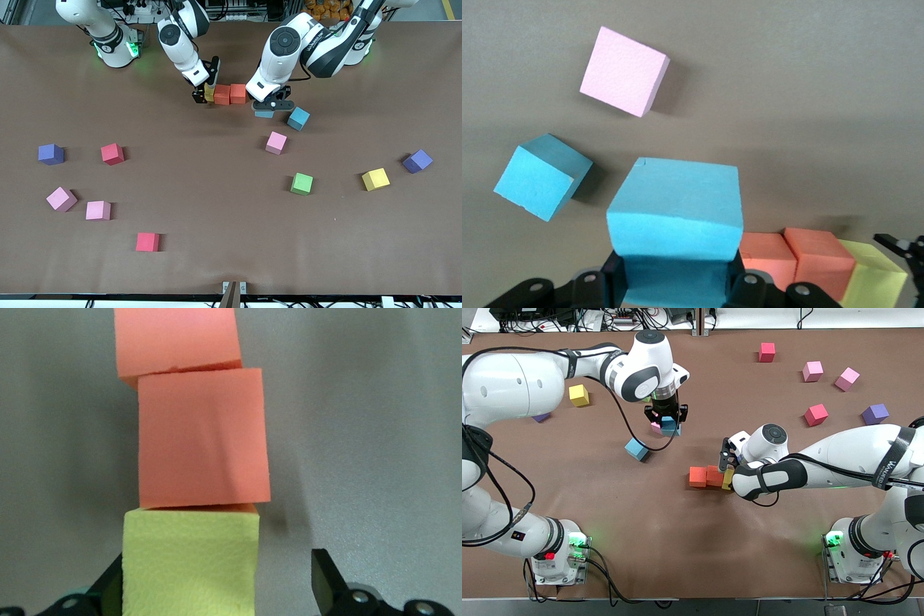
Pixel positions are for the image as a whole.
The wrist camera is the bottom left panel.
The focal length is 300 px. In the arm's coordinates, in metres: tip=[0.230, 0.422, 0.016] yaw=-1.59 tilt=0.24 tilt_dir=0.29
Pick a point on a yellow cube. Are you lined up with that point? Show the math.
Yellow cube: at (190, 569)
Where the gripper would land: (225, 555)
Offset right in the picture ≈ -0.008 m
Offset up in the picture ≈ 0.005 m, after correcting for the viewing angle (in raw pixels, the point is below the landing spot)
Picture right, in the arm's axes = (cos(yaw), sin(yaw)) = (cos(-1.59), sin(-1.59)) = (-0.019, -1.000)
Picture up, in the arm's axes = (-sin(yaw), cos(yaw)) = (1.000, -0.019)
Move = offset right * picture right + offset up * picture up = -0.008 * (-0.019, -1.000) + 0.005 * (1.000, -0.019) = (0.005, 0.008) m
New position = tip + move = (0.230, 0.422) + (0.005, 0.008) = (0.235, 0.430) m
Distance to move = sqrt(0.005^2 + 0.008^2) = 0.009 m
Lined up (within 0.02 m)? 0.009 < 0.02, so yes
